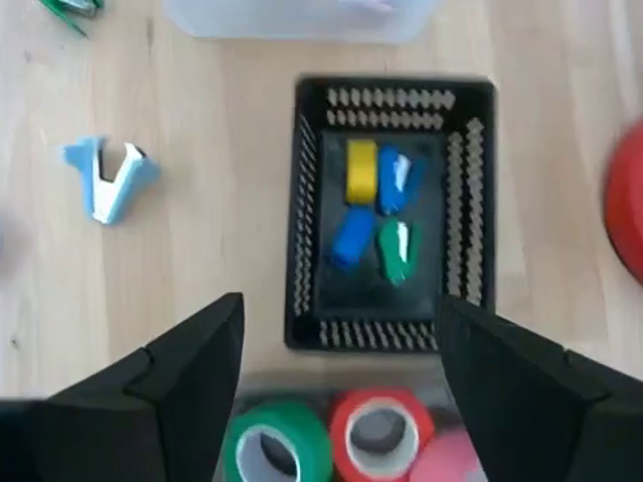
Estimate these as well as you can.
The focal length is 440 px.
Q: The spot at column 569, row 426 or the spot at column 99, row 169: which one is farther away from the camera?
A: spot at column 99, row 169
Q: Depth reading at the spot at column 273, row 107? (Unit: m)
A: 0.298
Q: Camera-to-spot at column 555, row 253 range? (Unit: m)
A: 0.294
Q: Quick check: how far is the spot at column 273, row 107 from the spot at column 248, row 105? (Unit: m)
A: 0.018
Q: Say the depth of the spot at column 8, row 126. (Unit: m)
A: 0.294
